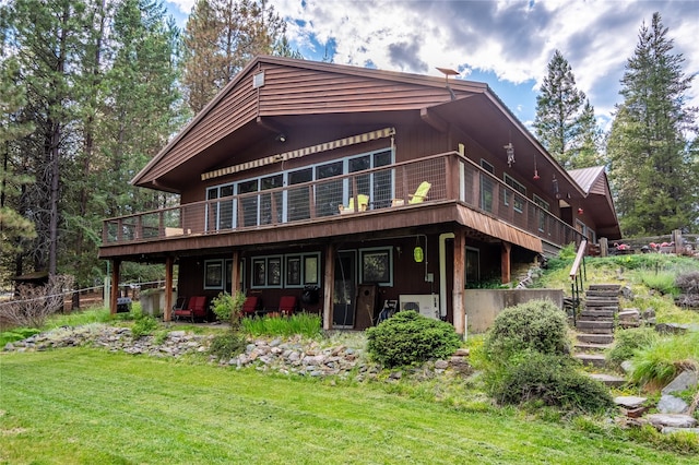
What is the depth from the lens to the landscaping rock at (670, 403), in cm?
481.6
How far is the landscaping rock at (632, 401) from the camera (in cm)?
501.2
